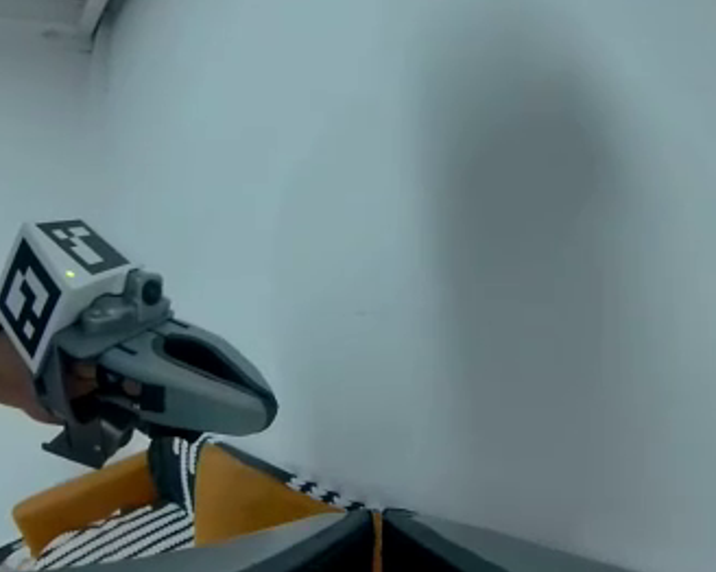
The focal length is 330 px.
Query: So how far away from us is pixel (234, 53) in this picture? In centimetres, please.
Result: 73 cm or so.
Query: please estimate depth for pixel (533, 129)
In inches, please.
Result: It's roughly 14 in from the lens.
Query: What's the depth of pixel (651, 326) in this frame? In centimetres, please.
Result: About 29 cm from the camera.
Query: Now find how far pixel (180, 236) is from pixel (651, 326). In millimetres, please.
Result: Somewhere around 1049 mm.
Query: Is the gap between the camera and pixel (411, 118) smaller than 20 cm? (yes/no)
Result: no
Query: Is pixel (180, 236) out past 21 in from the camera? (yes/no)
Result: yes
